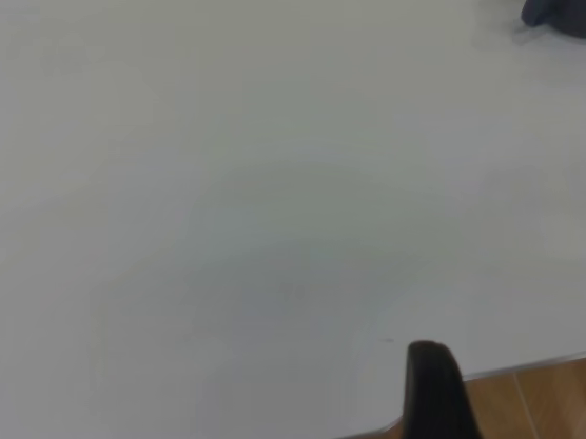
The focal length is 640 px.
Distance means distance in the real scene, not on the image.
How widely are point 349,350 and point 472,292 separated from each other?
10.8 cm

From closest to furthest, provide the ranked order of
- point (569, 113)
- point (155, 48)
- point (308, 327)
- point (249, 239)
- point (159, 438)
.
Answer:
point (159, 438) → point (308, 327) → point (249, 239) → point (569, 113) → point (155, 48)

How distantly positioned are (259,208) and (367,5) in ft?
0.80

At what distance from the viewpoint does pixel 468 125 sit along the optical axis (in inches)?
22.39

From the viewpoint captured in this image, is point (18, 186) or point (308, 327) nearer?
point (308, 327)

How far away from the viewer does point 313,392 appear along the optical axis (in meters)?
0.47

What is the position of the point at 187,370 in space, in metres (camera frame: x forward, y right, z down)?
(0.483, -0.079, 0.113)

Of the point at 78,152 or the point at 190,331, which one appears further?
the point at 78,152

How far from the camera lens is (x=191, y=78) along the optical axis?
23.90 inches

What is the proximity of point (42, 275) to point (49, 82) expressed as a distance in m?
0.19

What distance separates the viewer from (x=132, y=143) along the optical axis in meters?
0.58

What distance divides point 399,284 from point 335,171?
11.6 cm

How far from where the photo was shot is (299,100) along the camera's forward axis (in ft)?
1.94

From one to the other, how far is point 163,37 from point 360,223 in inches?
10.66

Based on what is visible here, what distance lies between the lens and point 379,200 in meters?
0.54

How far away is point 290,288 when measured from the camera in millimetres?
508

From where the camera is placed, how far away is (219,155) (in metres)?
0.57

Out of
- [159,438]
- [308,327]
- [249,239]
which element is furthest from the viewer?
[249,239]

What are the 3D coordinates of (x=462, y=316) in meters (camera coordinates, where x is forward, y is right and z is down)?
(0.491, 0.130, 0.075)

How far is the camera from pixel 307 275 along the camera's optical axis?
51.3 centimetres

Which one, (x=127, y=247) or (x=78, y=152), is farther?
(x=78, y=152)

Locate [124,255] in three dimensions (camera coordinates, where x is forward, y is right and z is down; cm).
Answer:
(52.8, -13.6, 2.9)

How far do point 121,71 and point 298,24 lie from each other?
0.566 ft
